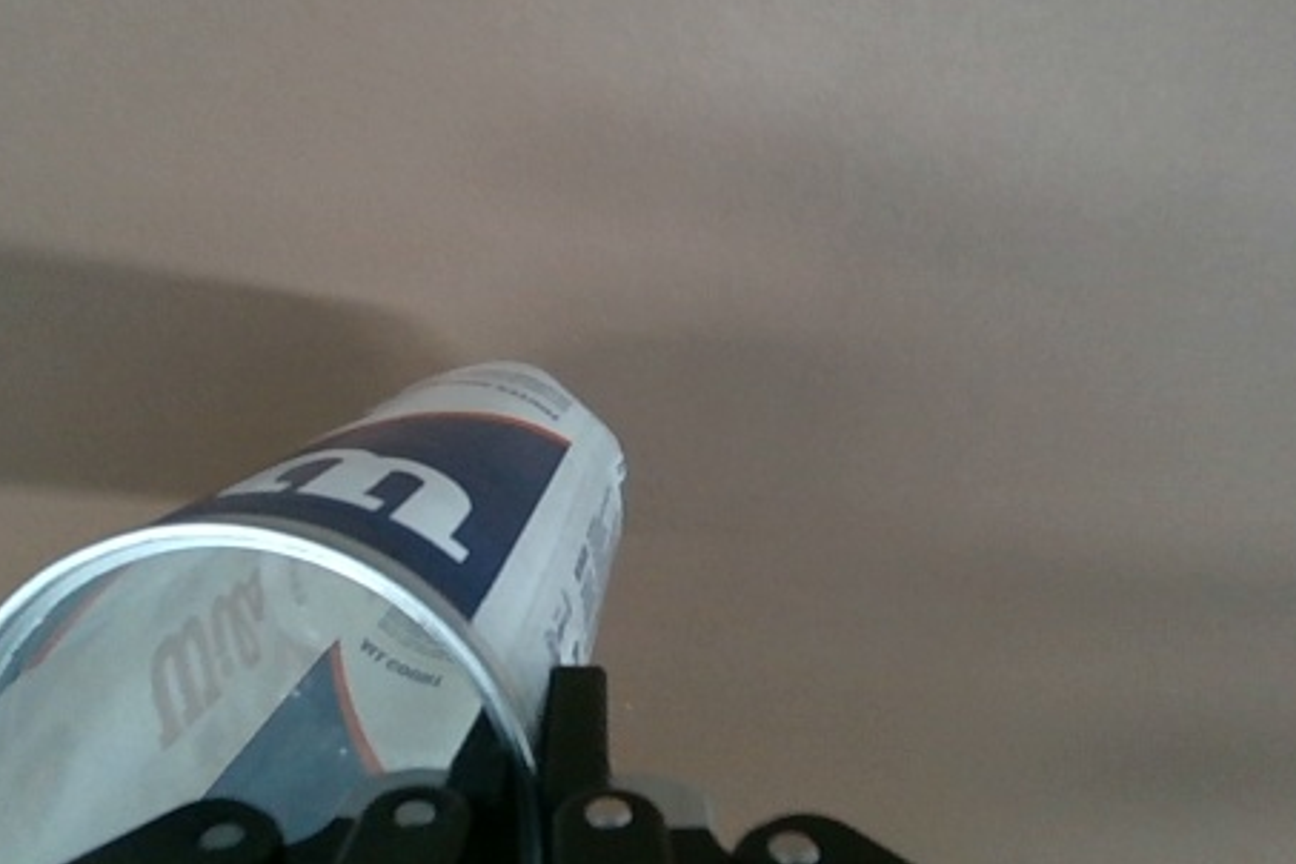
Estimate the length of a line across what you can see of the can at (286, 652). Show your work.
Real size ≈ 7.2 cm
Opposite edges: (8, 599), (542, 701)
Size in the image = √((542 - 8)² + (701 - 599)²) = 544 px
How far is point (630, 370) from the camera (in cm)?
41.2
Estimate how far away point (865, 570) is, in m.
0.469
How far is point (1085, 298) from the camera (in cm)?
45.7
